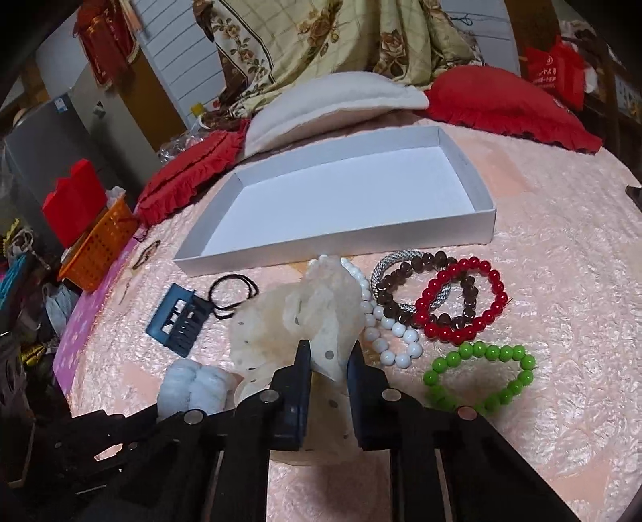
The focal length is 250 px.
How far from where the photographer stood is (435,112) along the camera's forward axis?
0.336 m

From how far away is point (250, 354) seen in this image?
0.453 feet

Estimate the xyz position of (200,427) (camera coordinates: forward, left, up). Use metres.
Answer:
(0.061, 0.038, -0.044)

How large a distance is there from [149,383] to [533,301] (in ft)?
1.144

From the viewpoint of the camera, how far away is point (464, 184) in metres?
0.213

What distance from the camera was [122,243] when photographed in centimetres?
53.5

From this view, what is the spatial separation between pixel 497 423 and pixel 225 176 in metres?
0.537

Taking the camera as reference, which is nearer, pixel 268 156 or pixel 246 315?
pixel 246 315

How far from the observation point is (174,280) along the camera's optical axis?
0.964 feet

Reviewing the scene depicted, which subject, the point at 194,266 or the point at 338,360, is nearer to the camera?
the point at 338,360

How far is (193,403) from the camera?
131 millimetres

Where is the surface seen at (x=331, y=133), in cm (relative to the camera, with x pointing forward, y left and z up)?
(43.4, -1.7, 30.8)

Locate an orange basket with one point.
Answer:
(100, 245)

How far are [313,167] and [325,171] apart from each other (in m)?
0.032

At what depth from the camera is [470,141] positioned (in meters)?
0.266

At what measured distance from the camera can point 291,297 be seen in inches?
5.33

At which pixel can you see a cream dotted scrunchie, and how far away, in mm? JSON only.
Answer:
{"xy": [305, 309], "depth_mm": 127}

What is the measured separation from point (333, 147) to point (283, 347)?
30.3 cm

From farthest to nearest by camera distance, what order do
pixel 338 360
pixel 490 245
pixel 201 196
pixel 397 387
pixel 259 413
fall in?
pixel 201 196 → pixel 490 245 → pixel 397 387 → pixel 338 360 → pixel 259 413
